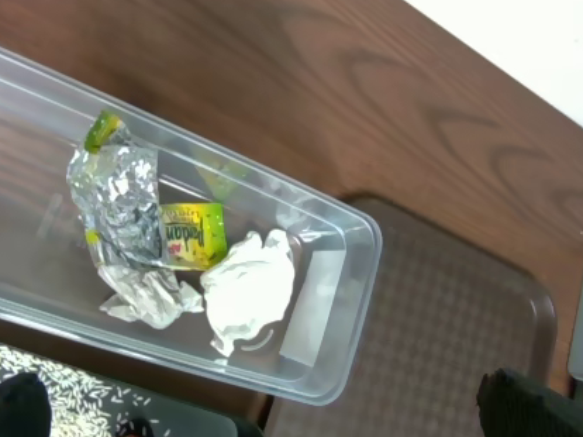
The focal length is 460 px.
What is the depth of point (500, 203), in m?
0.505
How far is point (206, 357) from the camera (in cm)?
36.4
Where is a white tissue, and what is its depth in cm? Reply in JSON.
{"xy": [247, 284], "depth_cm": 35.2}
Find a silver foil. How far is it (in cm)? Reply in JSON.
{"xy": [111, 175], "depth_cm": 27.5}
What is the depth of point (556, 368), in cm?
51.3
